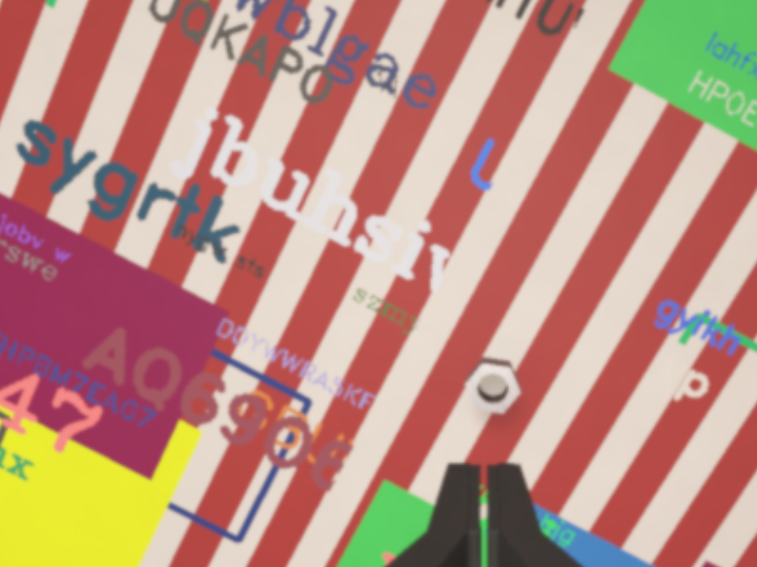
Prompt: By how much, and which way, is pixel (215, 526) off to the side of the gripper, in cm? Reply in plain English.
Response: The lateral move that lines the hand up with pixel (215, 526) is 9.8 cm left.

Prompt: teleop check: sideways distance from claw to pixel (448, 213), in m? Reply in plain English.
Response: The lateral offset of pixel (448, 213) from the gripper fingertips is 0.012 m left.

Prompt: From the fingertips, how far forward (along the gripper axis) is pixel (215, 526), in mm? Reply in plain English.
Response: The forward offset of pixel (215, 526) from the gripper's fingertips along the approach axis is 119 mm.

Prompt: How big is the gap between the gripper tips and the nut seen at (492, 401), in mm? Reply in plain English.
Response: The separation between the fingertips and the nut seen at (492, 401) measures 112 mm.

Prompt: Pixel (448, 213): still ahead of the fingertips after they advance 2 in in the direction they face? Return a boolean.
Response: true

